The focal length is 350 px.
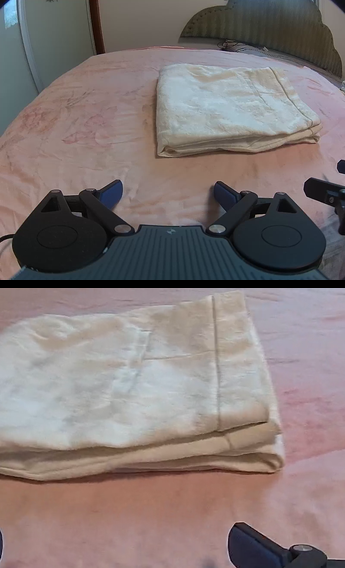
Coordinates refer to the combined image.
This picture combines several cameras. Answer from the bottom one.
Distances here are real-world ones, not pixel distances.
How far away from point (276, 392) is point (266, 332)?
0.471 feet

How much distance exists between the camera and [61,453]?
0.229 meters

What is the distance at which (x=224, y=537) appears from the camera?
0.198 m

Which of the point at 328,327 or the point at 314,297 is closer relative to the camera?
the point at 328,327

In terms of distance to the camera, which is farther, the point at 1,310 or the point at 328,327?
the point at 1,310

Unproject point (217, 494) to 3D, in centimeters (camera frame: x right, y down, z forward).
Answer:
(3.0, 4.3, 22.3)

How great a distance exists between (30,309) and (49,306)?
0.035m

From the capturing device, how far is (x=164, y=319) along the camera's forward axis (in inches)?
13.56

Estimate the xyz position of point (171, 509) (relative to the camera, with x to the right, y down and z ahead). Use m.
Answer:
(0.000, 0.051, 0.216)

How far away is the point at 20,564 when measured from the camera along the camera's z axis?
0.185 metres

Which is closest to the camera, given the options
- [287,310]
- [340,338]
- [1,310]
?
[340,338]

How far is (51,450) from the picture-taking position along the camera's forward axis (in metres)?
0.222

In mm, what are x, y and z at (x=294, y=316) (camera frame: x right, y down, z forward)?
(180, -162, 469)

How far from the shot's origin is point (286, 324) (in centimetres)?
44.0

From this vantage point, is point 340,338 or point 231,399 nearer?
point 231,399

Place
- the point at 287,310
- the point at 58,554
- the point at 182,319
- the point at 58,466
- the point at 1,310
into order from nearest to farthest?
the point at 58,554 → the point at 58,466 → the point at 182,319 → the point at 287,310 → the point at 1,310

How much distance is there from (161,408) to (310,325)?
0.999ft

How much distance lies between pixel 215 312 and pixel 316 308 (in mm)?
265

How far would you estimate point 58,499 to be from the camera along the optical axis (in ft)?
0.730

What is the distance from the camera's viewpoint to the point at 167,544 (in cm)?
19.7

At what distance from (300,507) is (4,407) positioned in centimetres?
23.5

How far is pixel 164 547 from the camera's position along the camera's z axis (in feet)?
0.639
